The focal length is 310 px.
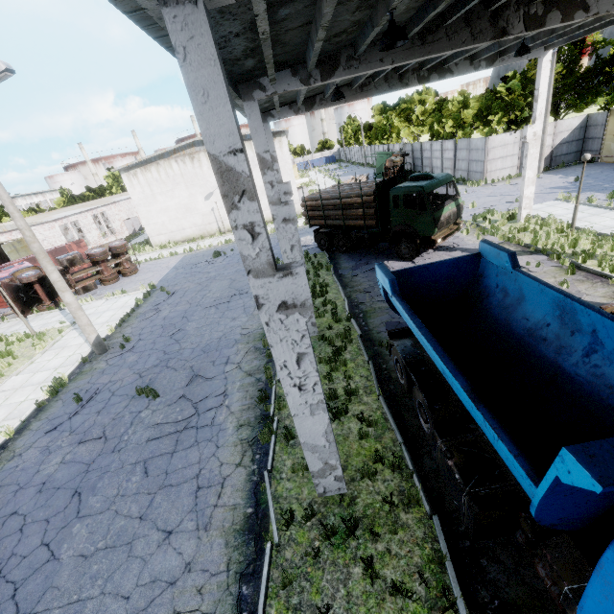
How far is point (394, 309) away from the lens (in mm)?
8062

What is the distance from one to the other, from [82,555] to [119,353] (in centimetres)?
868

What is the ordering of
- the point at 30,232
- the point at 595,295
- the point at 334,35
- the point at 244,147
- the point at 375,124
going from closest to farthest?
the point at 244,147 < the point at 334,35 < the point at 595,295 < the point at 30,232 < the point at 375,124

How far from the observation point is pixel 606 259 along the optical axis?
11.6 meters

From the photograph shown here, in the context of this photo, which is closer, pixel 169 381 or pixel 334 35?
pixel 334 35

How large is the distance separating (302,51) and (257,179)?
24992 mm

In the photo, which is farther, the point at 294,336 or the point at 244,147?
the point at 294,336

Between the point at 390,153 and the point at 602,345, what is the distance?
137 feet

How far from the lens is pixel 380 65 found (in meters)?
7.97

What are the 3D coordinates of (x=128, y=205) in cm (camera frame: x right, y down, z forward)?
(-2792, -1579, 4791)

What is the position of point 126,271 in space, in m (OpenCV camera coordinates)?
(-14.59, -2.90, 24.77)

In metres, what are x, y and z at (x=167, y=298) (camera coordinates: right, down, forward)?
(-8.35, -0.49, 18.38)

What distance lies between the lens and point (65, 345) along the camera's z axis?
15.4 metres

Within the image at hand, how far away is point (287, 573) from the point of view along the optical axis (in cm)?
513

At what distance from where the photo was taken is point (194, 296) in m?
17.8

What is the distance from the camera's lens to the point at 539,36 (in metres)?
11.6

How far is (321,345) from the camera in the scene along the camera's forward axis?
10.9m

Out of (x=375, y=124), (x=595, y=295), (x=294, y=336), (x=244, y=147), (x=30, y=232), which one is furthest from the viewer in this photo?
(x=375, y=124)

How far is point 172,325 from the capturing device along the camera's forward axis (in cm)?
1484

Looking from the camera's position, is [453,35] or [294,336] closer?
[294,336]

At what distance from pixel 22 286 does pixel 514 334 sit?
88.6ft

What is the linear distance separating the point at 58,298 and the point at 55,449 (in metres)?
17.6

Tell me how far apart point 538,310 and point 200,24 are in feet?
23.0
